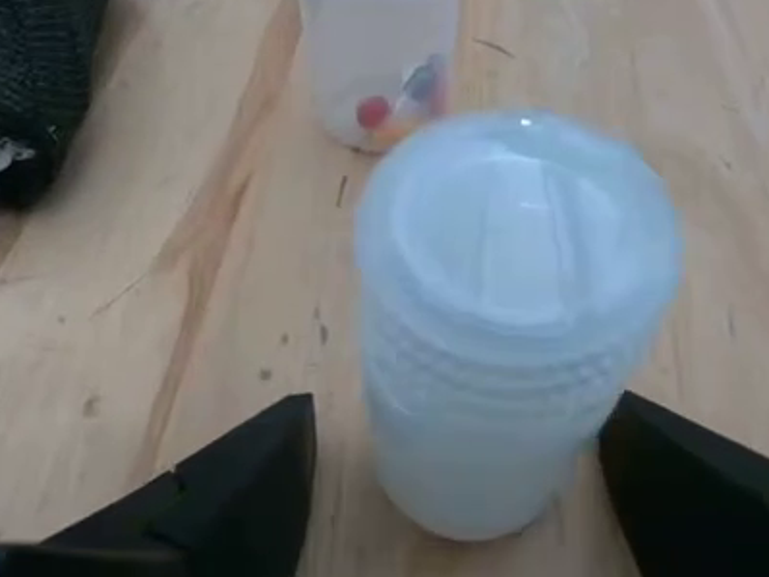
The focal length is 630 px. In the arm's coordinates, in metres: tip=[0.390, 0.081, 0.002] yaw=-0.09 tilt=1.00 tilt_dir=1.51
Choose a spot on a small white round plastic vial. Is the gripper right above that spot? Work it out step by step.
Small white round plastic vial: pixel (512, 317)
Going straight down, the gripper lands at: (456, 418)
Offset right in the picture ~ 0.003 m
Offset up in the picture ~ -0.016 m (as if seen from straight overhead; perspective puts the point's pixel above the landing spot)
Picture right, in the arm's axes = (cos(yaw), sin(yaw)) = (cos(-0.09), sin(-0.09)) = (0.996, -0.090)
Picture up, in the arm's axes = (-sin(yaw), cos(yaw)) = (0.090, 0.996)
Move = offset right * picture right + offset up * picture up = 0.003 * (0.996, -0.090) + (-0.016) * (0.090, 0.996) = (0.002, -0.016) m
Goal = tip + move = (0.390, 0.081) + (0.002, -0.016) = (0.392, 0.065) m
Length of the move = sqrt(0.002**2 + (-0.016)**2) = 0.016 m
Lined up (within 0.02 m)? 0.016 < 0.02, so yes
